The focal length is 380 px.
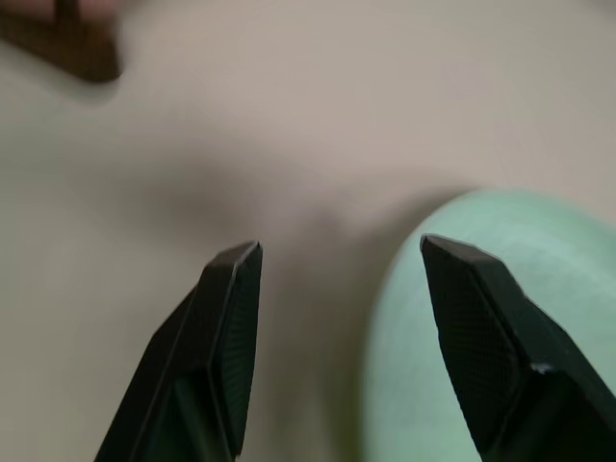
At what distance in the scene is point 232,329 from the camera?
0.07m

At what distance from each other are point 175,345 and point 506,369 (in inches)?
2.18

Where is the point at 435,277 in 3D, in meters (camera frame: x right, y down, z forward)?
(0.033, 0.012, 0.094)

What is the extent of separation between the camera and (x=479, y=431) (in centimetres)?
7.1

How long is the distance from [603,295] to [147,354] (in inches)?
8.98

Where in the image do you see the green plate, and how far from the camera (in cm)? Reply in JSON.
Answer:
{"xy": [540, 231], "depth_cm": 19.3}

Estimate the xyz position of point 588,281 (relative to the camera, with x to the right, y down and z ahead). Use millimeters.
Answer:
(148, 26, 195)

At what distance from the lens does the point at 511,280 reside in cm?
7.1

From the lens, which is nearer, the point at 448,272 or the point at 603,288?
the point at 448,272

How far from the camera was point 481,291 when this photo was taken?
0.07 meters

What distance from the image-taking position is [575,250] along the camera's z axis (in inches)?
7.75

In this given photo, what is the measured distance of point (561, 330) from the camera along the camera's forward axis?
6.4 centimetres

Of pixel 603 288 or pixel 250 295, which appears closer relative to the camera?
pixel 250 295

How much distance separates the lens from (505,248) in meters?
0.18

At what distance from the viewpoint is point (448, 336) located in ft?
0.28

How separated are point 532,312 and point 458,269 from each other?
0.055ft

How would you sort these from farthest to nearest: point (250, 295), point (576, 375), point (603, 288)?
point (603, 288) → point (250, 295) → point (576, 375)

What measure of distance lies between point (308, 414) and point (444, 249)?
0.203 feet
